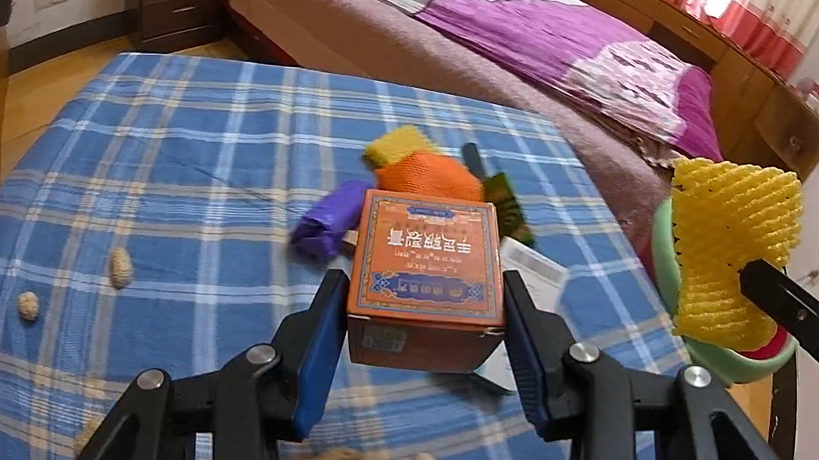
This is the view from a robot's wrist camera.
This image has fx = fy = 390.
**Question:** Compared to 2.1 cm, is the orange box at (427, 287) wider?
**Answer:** yes

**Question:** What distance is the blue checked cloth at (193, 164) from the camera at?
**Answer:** 26.9 cm

